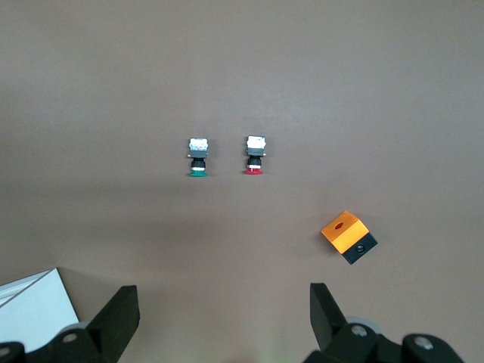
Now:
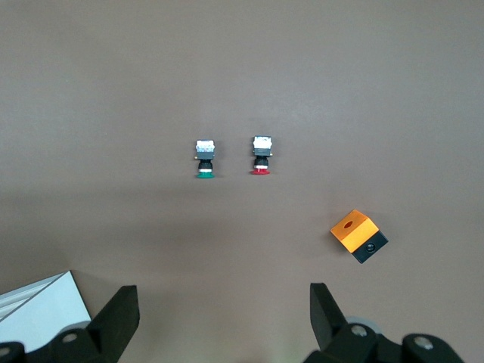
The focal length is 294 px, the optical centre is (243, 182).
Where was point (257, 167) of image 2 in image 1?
[250, 167]
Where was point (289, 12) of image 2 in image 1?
[285, 13]
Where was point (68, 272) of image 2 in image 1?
[55, 270]
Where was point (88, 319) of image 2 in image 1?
[75, 318]
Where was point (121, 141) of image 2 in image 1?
[113, 137]
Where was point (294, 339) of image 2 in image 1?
[283, 339]
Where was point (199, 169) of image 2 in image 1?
[192, 168]
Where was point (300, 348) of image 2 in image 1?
[289, 348]
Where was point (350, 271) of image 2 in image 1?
[340, 271]
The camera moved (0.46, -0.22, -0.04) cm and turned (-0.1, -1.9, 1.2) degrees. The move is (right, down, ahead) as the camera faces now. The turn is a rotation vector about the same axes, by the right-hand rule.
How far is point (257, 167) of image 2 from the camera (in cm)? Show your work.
In image 1: (250, 167)
Lens distortion: small
Corrected for the turn = (250, 167) rotated by (0.1, 1.9, -1.2) degrees = (259, 166)
Disparity in x = 259 - 257 = 2 px, too small to triangulate
Depth by eye ≈ 59.5 cm
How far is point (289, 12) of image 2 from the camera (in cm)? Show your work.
In image 1: (285, 13)
Lens distortion: small
Corrected for the turn = (285, 13) rotated by (0.1, 1.9, -1.2) degrees = (291, 10)
Disparity in x = 291 - 289 = 2 px, too small to triangulate
Depth by eye ≈ 57.1 cm
